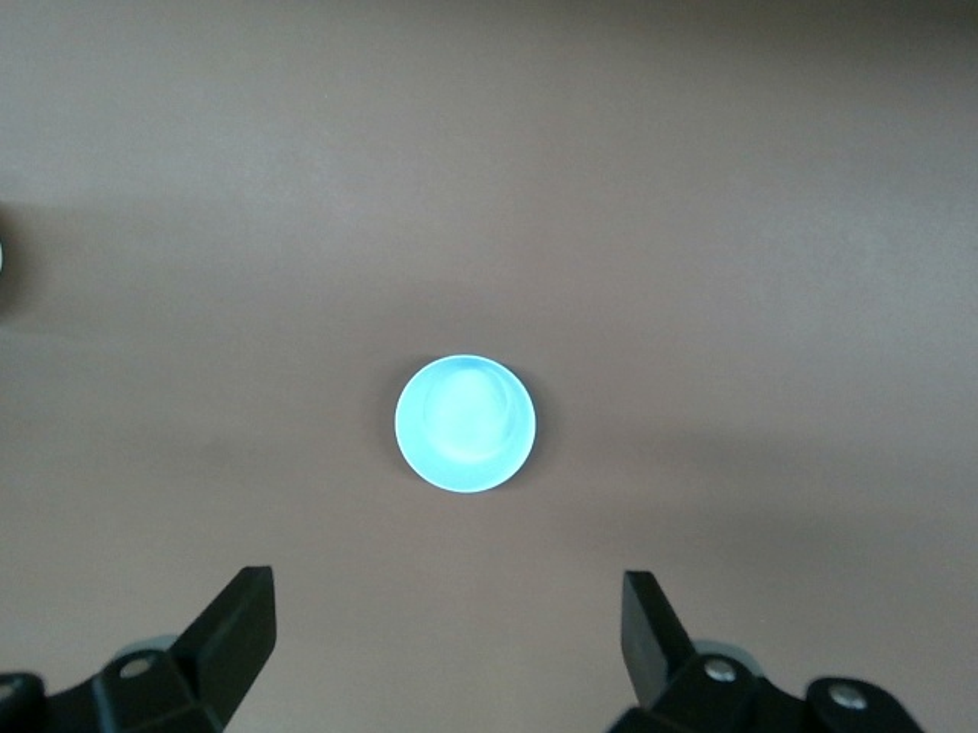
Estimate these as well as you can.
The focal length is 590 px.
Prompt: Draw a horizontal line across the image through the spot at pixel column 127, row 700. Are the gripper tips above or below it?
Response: above

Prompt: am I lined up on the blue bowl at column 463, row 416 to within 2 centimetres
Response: no

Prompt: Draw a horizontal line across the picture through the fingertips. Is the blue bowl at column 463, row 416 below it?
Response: no

